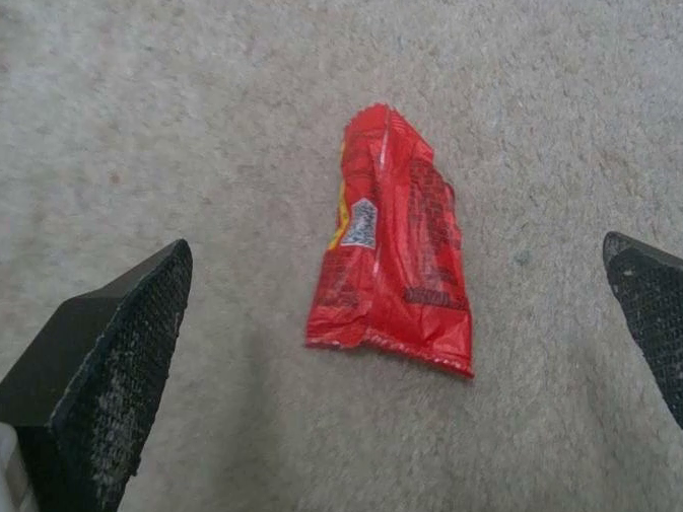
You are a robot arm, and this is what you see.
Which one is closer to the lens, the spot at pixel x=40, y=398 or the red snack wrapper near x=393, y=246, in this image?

The spot at pixel x=40, y=398.

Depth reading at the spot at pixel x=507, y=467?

15.2 centimeters.

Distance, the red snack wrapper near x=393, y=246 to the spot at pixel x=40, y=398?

10.8 centimeters.

